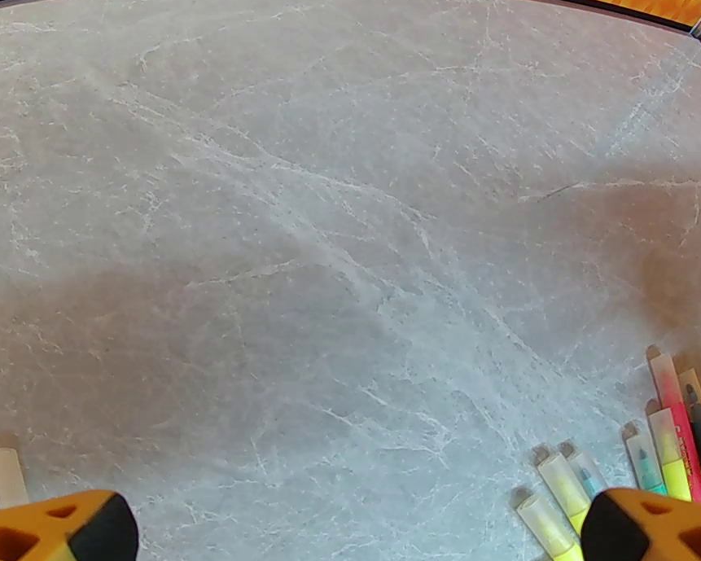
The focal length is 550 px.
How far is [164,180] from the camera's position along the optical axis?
0.941 ft

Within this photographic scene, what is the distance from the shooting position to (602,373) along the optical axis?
1.005 ft

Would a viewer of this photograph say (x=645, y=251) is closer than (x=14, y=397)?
No

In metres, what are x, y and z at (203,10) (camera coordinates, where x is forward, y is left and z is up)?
(0.359, 0.110, 0.199)

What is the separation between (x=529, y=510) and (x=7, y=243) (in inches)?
11.94

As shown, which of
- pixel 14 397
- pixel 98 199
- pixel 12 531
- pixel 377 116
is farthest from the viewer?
pixel 377 116

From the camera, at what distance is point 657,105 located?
47.3 cm

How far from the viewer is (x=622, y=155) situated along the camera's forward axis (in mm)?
410

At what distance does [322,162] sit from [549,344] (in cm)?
17.2

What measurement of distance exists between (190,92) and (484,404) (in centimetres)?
25.4

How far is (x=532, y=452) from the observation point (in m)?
0.272

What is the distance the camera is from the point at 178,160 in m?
0.295

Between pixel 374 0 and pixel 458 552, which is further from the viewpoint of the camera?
pixel 374 0

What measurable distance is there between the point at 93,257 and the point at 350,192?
0.489 feet

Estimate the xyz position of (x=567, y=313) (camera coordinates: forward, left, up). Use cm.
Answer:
(31.9, -13.3, -2.2)

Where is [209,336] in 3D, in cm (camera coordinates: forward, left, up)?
(25.6, 6.7, -2.7)

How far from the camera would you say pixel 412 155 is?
1.119ft

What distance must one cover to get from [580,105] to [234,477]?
39.5 centimetres

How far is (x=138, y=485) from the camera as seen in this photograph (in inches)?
8.49

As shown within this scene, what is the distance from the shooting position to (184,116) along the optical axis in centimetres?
31.0

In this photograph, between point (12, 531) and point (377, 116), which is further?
point (377, 116)

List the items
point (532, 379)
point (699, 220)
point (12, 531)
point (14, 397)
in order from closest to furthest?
point (12, 531) < point (14, 397) < point (532, 379) < point (699, 220)

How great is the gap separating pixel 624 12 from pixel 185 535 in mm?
749
